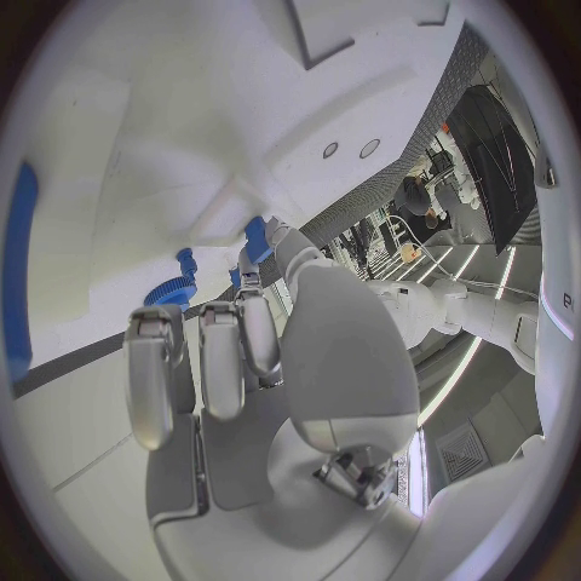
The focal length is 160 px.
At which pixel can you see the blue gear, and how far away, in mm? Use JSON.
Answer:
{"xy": [174, 292], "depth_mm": 143}

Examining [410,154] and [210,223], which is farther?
[410,154]

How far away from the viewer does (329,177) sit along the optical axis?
137mm

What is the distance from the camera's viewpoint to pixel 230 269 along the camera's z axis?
0.23 metres

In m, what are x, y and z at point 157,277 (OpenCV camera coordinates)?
(-0.114, -0.009, 0.120)

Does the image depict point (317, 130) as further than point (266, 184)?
No

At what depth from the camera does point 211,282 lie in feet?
0.74

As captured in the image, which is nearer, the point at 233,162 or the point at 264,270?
the point at 233,162

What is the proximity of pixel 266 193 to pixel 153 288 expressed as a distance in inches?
5.07

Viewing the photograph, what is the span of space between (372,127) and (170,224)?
0.15m

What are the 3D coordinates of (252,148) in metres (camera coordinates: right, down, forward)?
(-0.017, -0.061, 0.074)

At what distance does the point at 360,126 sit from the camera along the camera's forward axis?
3.35 inches

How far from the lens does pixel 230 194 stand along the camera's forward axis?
0.10 m

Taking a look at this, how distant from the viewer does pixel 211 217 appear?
0.10 meters

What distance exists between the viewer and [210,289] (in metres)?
0.26

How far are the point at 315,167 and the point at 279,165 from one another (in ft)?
0.12

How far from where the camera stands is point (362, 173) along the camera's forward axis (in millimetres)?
163

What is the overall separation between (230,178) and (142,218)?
5.3 cm
